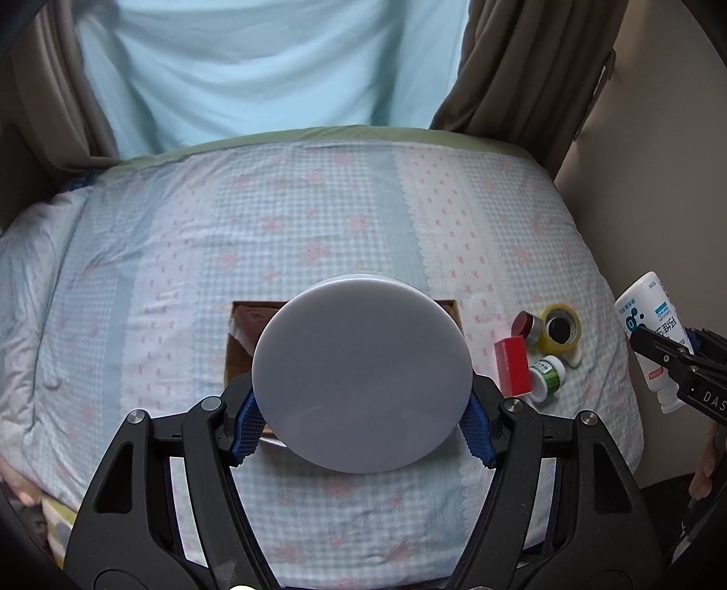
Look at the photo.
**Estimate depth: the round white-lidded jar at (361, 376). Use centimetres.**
Around 7.4 centimetres.

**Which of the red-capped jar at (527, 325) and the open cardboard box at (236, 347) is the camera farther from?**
The red-capped jar sits farther back.

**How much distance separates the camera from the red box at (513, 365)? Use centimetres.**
The red box at (513, 365) sits about 39.8 centimetres away.

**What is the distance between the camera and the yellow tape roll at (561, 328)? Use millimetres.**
It's about 424 millimetres away.

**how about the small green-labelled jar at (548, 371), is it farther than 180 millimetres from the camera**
Yes

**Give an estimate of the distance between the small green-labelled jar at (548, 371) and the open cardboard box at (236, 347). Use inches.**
My estimate is 18.8 inches.

